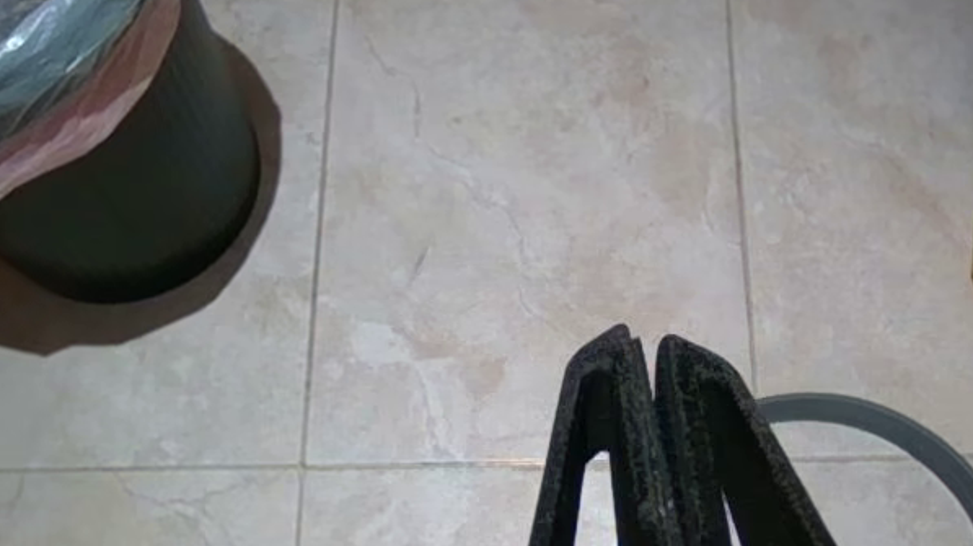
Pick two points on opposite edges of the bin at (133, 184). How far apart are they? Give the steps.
Physical size ≈ 19.3 cm
Endpoints: (38, 285), (238, 76)
Apparent size = √((238 - 38)² + (285 - 76)²) = 289 px
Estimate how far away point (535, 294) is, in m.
0.736
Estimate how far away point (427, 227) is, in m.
0.751
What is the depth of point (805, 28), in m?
0.793
